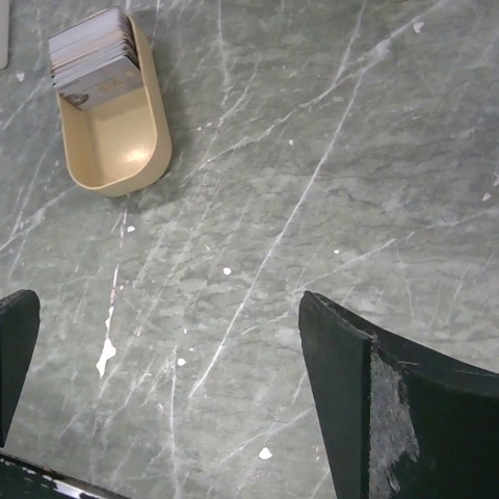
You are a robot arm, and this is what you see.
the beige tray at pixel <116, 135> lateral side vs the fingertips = left
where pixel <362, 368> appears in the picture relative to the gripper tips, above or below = below
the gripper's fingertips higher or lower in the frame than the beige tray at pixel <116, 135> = lower
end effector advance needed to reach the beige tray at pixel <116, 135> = 32.1 centimeters
